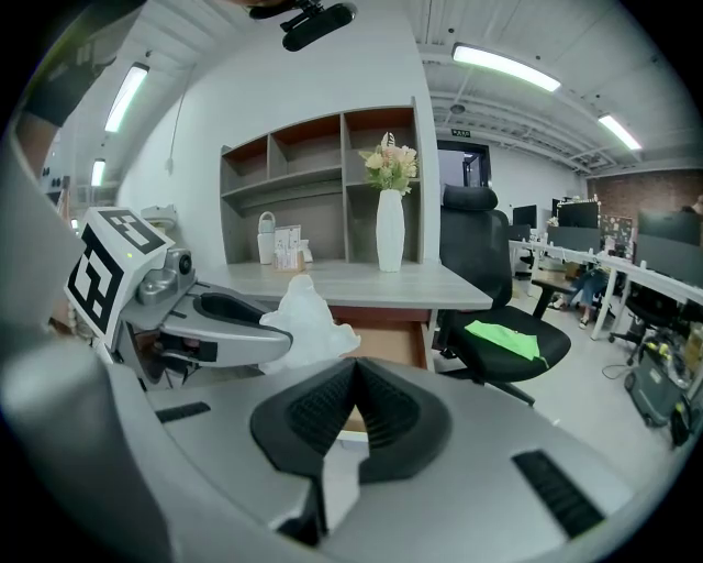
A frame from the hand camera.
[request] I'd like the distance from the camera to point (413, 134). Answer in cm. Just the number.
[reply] 46.0
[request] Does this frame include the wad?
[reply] Yes.
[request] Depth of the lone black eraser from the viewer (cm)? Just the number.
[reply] No lone black eraser in this image.
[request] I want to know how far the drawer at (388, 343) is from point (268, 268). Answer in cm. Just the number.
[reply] 47.8
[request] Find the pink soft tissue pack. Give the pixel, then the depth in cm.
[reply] Pink soft tissue pack not found.
